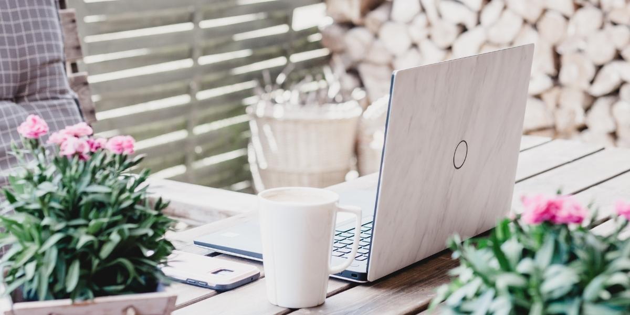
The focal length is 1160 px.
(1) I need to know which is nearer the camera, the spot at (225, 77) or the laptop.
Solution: The laptop
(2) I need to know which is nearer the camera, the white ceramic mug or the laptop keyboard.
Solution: The white ceramic mug
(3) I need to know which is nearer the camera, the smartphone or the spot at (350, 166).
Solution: The smartphone
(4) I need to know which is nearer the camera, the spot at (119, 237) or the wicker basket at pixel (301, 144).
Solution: The spot at (119, 237)
